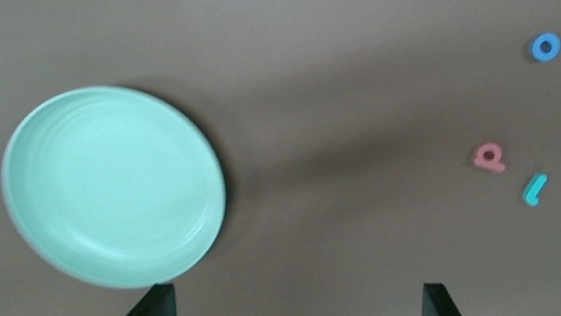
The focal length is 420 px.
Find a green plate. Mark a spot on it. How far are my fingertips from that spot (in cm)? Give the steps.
Where the fingertips would meet: at (300, 293), depth ~ 16.4 cm
Green plate: at (112, 181), depth ~ 39.9 cm
Forward = object depth - fingertip depth = 39.9 - 16.4 = 23.5 cm
Right of the fingertips ~ -19.4 cm
Down from the fingertips ~ -1.8 cm
Total distance = sqrt(forward**2 + right**2 + down**2) = sqrt(23.5**2 + (-19.4)**2 + (-1.8)**2) = 30.5 cm
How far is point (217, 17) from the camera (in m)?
0.367
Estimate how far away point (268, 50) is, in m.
0.376
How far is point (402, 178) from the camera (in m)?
0.412
